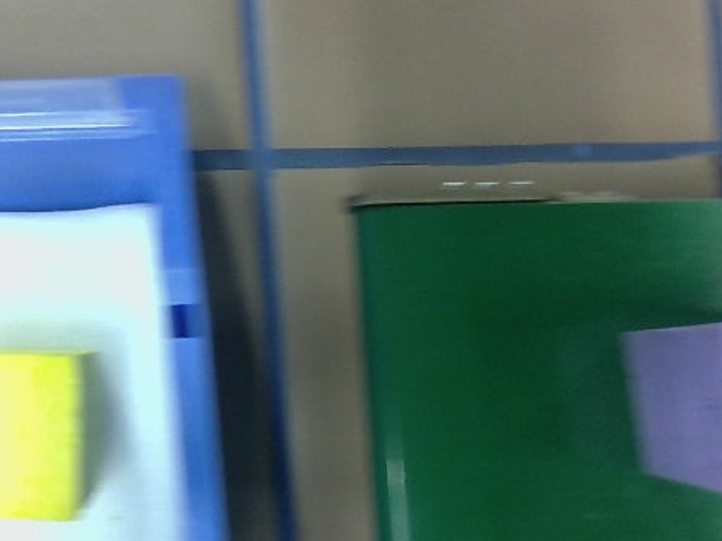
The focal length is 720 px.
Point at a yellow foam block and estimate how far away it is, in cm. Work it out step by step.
Location: (2, 415)
Endpoints: (4, 517), (7, 352)
Size in the image = √((7 − 4)² + (517 − 352)²) = 165 px
True size ≈ 6.4 cm
Distance from the camera = focal length × true size / size in the image = 720 × 6.4 / 165 = 27.9 cm
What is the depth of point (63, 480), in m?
0.28
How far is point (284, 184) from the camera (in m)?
0.36
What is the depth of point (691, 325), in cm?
31.0
